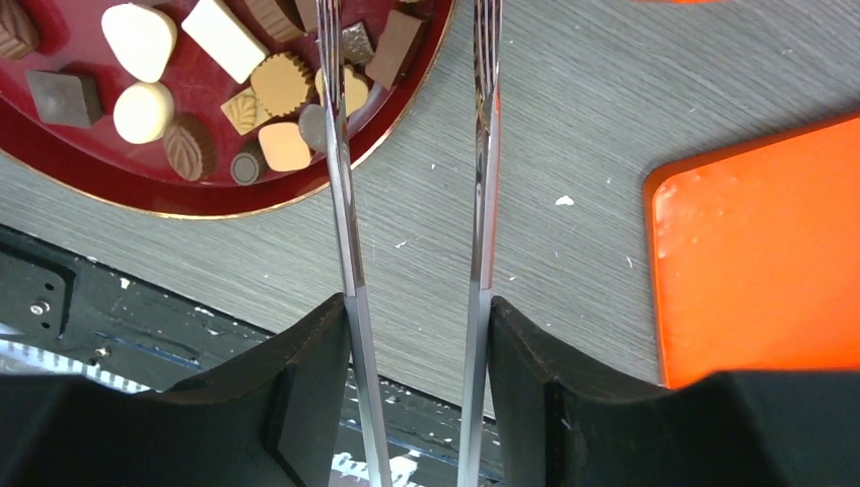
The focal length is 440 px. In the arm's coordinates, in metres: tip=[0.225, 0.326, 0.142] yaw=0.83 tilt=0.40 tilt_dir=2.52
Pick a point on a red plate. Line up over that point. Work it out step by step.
Red plate: at (118, 171)
Going straight down, the gripper lands at: (429, 179)
Error right in the image ≈ -0.188 m
Error up in the image ≈ 0.004 m
Image right, in the arm's axes = (cos(yaw), sin(yaw)) = (cos(0.83), sin(0.83)) = (0.675, 0.738)
Image up, in the arm's axes = (-sin(yaw), cos(yaw)) = (-0.738, 0.675)
Move = error right × image right + error up × image up = -0.188 × (0.675, 0.738) + 0.004 × (-0.738, 0.675) = (-0.130, -0.136) m
Goal = tip + move = (0.225, 0.326) + (-0.130, -0.136) = (0.095, 0.190) m
Distance to move = √((-0.130)² + (-0.136)²) = 0.188 m
Lined up to begin with (within 0.02 m)? 0.188 ≥ 0.02, so no
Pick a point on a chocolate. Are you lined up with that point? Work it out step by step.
Chocolate: at (64, 91)
Going straight down, the gripper lands at: (429, 179)
Error right in the image ≈ -0.189 m
Error up in the image ≈ 0.053 m
Image right, in the arm's axes = (cos(yaw), sin(yaw)) = (cos(0.83), sin(0.83)) = (0.675, 0.738)
Image up, in the arm's axes = (-sin(yaw), cos(yaw)) = (-0.738, 0.675)
Move = error right × image right + error up × image up = -0.189 × (0.675, 0.738) + 0.053 × (-0.738, 0.675) = (-0.167, -0.104) m
Goal = tip + move = (0.225, 0.326) + (-0.167, -0.104) = (0.058, 0.222) m
Distance to move = √((-0.167)² + (-0.104)²) = 0.197 m
Lined up (within 0.02 m)? 0.197 ≥ 0.02, so no
